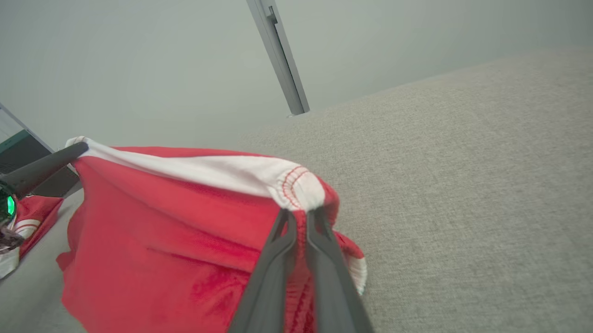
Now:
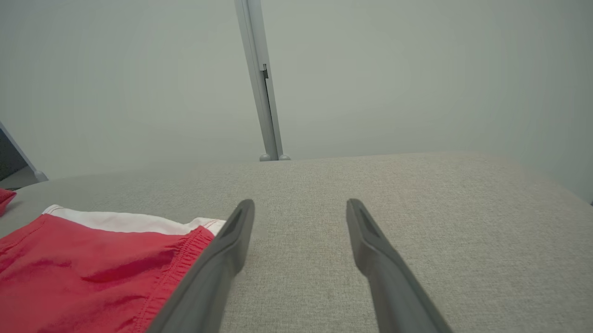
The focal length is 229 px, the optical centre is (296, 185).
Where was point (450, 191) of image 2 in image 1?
[544, 94]
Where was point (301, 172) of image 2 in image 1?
[338, 115]
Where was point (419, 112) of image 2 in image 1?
[467, 20]
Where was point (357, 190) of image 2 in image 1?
[416, 118]
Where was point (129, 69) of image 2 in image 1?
[135, 54]
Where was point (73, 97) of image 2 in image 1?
[93, 98]
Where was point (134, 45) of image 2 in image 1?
[131, 26]
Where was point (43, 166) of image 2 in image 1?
hidden
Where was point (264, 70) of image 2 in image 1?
[271, 14]
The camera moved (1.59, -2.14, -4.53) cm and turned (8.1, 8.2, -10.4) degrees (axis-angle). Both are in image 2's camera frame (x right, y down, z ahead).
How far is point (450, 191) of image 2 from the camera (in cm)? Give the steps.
In image 1: (544, 94)
Lens distortion: too large to triangulate
Estimated depth ~ 29.2 cm
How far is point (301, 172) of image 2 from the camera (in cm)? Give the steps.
In image 1: (338, 115)
Lens distortion: small
Without the rotation = (338, 115) rotated by (-8.1, -8.2, 10.4) degrees = (313, 155)
Parallax in y = 155 - 172 = -17 px
Pixels from centre = 155 - 185 = -30 px
Depth = (focal length * move down - pixels from centre * move ahead) / parallax = (229 * (-2.14) - (-30) * (-4.53)) / (-17) = (-490.06 - 135.9) / (-17) = -625.96 / (-17) = 36.8 cm
